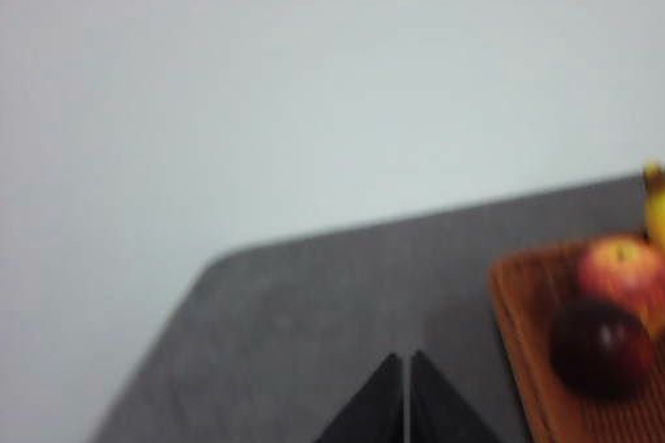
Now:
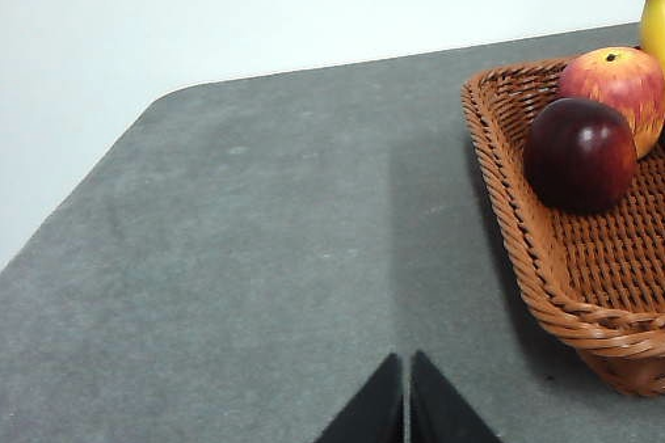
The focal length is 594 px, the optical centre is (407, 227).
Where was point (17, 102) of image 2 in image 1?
[81, 272]
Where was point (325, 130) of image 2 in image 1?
[364, 298]
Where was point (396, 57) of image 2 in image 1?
[424, 214]
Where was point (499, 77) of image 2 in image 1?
[521, 265]
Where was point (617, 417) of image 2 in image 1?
out of view
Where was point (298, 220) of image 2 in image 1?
hidden
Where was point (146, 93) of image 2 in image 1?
[197, 258]
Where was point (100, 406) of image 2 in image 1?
out of view
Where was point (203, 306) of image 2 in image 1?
out of view
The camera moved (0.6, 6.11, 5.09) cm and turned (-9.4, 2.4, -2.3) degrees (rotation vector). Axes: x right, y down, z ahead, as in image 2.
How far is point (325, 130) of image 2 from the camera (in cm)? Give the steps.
Match in image 1: (364, 298)
Lens distortion: small
Without the rotation = (364, 298) rotated by (9.4, -2.4, 2.3) degrees = (338, 198)
Parallax in y = 198 − 130 = 68 px
Pixels from centre = 198 − 227 = -29 px
Depth = (focal length × move down − pixels from centre × move ahead) / parallax = (594 × 6.11 − (-29) × 5.09) / 68 = (3629.34 − (-147.61)) / 68 = 3776.95 / 68 = 55.5 cm
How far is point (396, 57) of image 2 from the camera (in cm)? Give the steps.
Match in image 1: (424, 214)
Lens distortion: small
Without the rotation = (424, 214) rotated by (9.4, -2.4, 2.3) degrees = (402, 115)
Parallax in y = 115 − 57 = 58 px
Pixels from centre = 115 − 227 = -112 px
Depth = (focal length × move down − pixels from centre × move ahead) / parallax = (594 × 6.11 − (-112) × 5.09) / 58 = (3629.34 − (-570.08)) / 58 = 4199.42 / 58 = 72.4 cm
